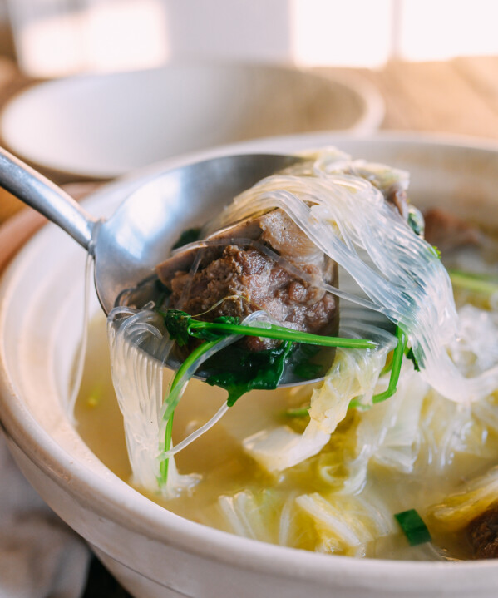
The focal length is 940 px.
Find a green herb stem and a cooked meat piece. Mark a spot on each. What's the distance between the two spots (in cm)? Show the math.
Green herb stem: pixel (284, 334), depth ≈ 24.8 cm
Cooked meat piece: pixel (258, 279), depth ≈ 25.9 cm
Difference across the image ≈ 1.6 cm
Depth difference = 25.9 - 24.8 = 1.1 cm
Straight-line distance = sqrt(difference across the image^2 + depth difference^2) = sqrt(1.6^2 + 1.1^2) = 1.9 cm
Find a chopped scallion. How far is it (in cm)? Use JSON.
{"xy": [413, 527], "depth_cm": 26.7}
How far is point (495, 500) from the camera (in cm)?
26.6
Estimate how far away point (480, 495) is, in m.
0.270
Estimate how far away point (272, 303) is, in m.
0.260
